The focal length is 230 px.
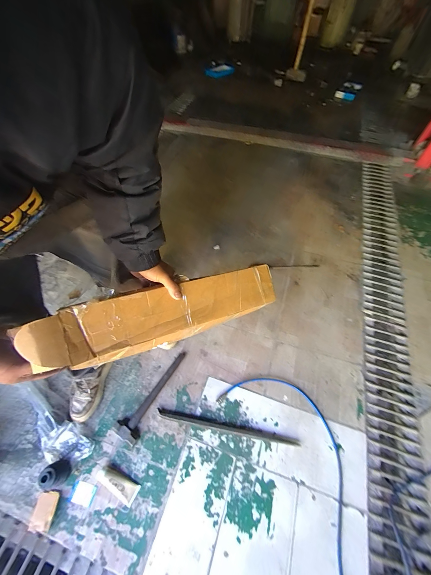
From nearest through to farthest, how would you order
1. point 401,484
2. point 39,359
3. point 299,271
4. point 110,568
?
point 39,359
point 110,568
point 401,484
point 299,271

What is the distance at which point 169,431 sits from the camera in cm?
91.3

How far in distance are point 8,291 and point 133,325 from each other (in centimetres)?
34.3

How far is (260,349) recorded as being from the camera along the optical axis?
109.5 cm

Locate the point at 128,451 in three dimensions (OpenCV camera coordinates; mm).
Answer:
(-329, 620, 874)

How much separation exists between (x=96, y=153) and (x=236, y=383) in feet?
3.19

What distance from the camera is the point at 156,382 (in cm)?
101.0

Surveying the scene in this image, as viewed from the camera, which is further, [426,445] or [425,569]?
[426,445]

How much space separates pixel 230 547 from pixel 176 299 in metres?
0.86

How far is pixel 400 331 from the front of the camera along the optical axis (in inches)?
46.00

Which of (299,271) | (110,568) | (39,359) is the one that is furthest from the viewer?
(299,271)

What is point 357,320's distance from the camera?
119.0 cm

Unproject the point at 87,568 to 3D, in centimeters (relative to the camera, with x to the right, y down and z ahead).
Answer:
(-40.0, 87.7, 72.1)

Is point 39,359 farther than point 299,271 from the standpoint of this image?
No

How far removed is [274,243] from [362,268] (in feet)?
1.76

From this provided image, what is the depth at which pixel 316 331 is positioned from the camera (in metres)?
1.13

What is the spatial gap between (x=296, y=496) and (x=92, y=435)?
0.78 m

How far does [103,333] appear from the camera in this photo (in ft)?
1.52

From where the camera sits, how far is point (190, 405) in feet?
3.17

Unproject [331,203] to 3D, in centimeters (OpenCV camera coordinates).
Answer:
(86.6, -62.3, 172.1)

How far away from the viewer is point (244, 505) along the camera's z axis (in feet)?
2.64

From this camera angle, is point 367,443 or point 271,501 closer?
point 271,501

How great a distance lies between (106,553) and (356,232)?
195.1cm
